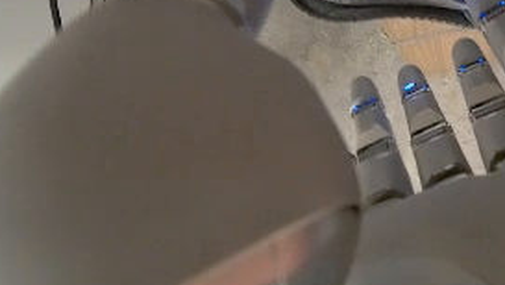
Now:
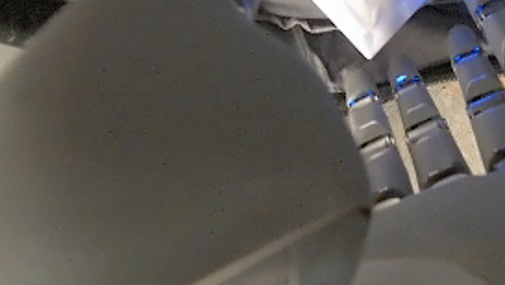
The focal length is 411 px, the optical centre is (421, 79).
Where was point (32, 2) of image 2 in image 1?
out of view
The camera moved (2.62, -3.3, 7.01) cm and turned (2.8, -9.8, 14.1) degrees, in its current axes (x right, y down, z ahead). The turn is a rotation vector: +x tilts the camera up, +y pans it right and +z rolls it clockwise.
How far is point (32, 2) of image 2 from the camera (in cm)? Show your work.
Same point in image 1: out of view, so can't triangulate
Depth by eye ≈ 17.2 cm
